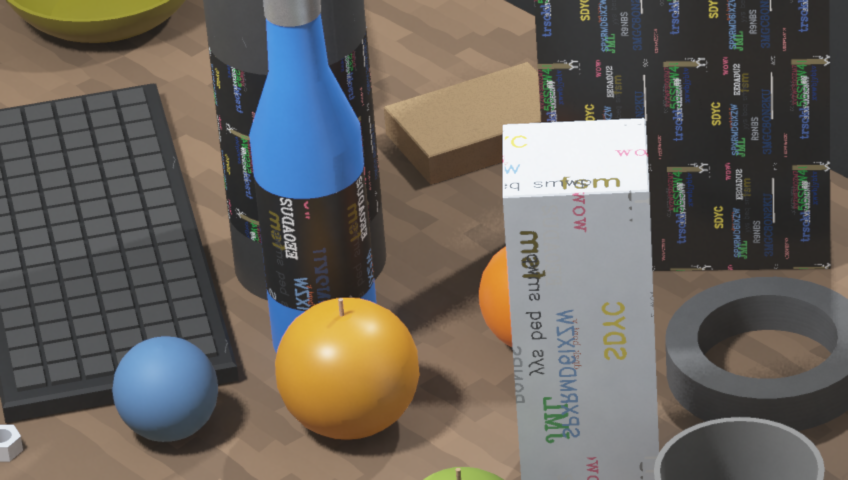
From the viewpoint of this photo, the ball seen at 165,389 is 1.97 m away.
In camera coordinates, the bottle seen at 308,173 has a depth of 1.97 m.
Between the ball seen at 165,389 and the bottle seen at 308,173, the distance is 0.14 m.
